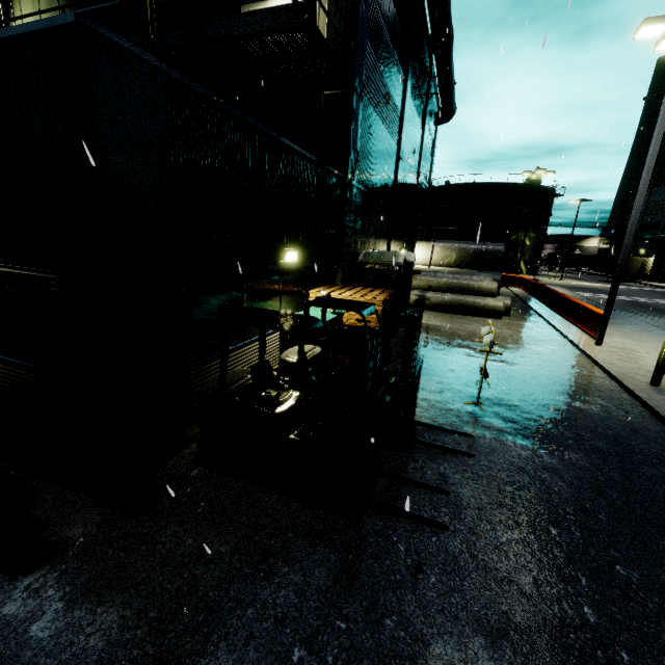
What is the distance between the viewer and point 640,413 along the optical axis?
24.2ft

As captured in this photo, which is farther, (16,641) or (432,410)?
(432,410)

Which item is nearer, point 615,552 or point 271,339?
point 615,552

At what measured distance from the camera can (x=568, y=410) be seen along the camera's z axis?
285 inches

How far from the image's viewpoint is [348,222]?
11.1 metres

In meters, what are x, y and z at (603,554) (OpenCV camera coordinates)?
(3.09, 2.53, 3.80)

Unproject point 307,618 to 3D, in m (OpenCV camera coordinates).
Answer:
(-0.23, 2.55, 2.96)

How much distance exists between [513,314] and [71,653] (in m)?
19.8

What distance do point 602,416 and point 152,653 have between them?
8.50 meters

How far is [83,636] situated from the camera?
2736 mm

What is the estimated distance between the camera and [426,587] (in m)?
3.30

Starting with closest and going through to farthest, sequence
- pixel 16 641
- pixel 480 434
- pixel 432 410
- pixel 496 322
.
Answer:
pixel 16 641 < pixel 480 434 < pixel 432 410 < pixel 496 322

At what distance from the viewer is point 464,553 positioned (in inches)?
146

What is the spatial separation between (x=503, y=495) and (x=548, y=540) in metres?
0.74

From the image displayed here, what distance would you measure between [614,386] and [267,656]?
10.2 metres

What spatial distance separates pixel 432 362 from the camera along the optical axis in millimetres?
9766

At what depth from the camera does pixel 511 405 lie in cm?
732

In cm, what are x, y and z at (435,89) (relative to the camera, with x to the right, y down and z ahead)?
(806, -1893, 2594)

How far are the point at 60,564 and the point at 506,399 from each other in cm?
799

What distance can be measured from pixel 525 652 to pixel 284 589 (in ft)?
7.04

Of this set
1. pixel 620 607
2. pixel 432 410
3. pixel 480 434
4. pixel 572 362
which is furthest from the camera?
pixel 572 362

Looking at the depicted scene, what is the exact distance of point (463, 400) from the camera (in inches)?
292

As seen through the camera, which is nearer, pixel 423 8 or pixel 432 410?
pixel 432 410
